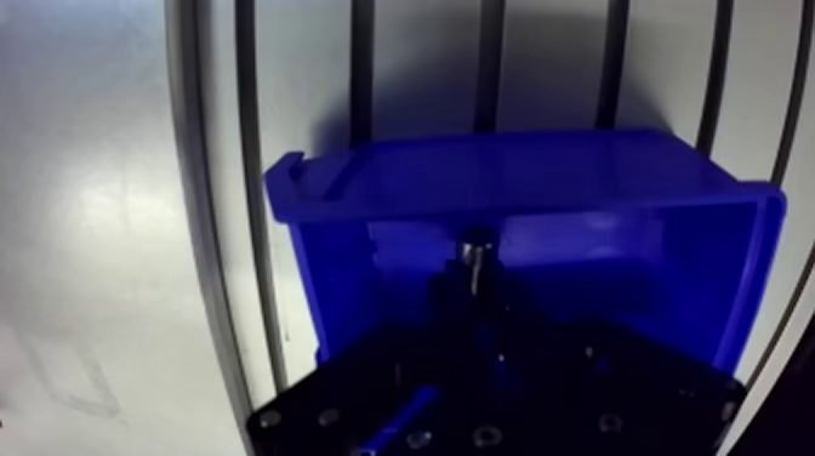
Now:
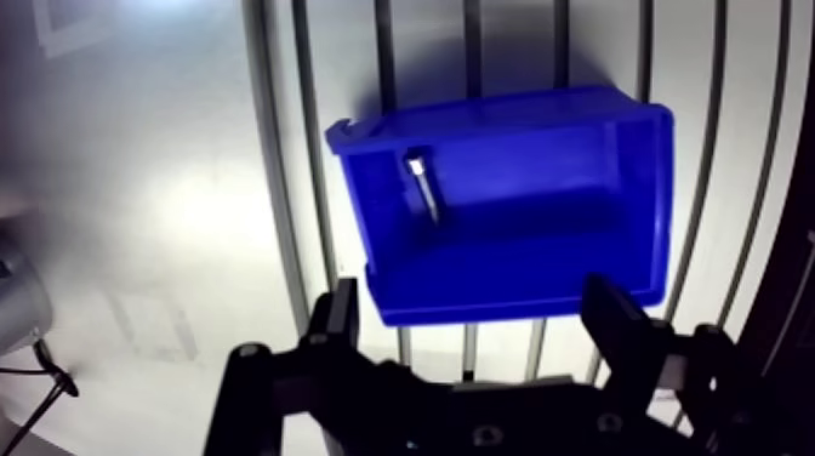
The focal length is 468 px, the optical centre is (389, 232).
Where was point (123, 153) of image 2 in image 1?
[20, 172]
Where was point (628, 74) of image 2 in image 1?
[690, 116]
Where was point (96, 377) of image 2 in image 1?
[14, 411]
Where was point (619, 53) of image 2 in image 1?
[682, 89]
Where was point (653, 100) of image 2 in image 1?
[713, 153]
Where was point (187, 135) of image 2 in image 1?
[91, 156]
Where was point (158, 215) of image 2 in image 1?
[62, 253]
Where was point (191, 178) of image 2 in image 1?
[96, 213]
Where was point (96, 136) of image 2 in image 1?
out of view
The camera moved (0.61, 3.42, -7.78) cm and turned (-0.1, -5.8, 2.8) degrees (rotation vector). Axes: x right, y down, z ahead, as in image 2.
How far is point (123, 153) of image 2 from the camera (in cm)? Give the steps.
Match in image 1: (20, 172)
Lens distortion: too large to triangulate
Depth by eye ≈ 30.5 cm
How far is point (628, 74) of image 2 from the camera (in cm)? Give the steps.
Match in image 1: (690, 116)
Lens distortion: too large to triangulate
Depth by eye ≈ 22.8 cm
